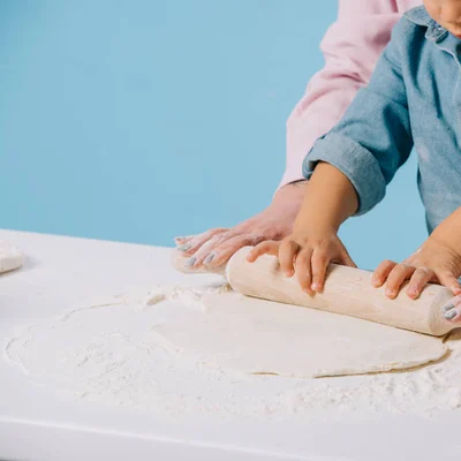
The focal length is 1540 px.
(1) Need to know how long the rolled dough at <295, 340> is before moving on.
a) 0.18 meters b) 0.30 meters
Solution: b
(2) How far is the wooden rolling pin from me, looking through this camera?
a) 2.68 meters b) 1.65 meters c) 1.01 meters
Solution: b
